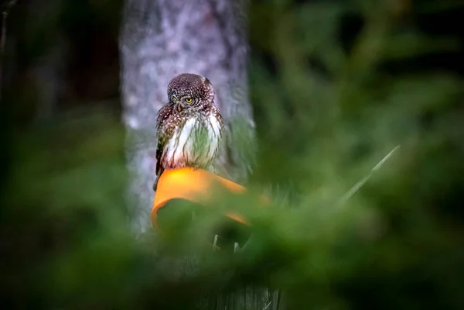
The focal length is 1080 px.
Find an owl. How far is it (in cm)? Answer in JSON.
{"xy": [187, 125], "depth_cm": 159.3}
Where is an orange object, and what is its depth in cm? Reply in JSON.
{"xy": [192, 189], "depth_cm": 135.0}
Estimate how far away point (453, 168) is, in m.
1.397
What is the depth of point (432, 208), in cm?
133.3
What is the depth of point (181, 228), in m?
1.257
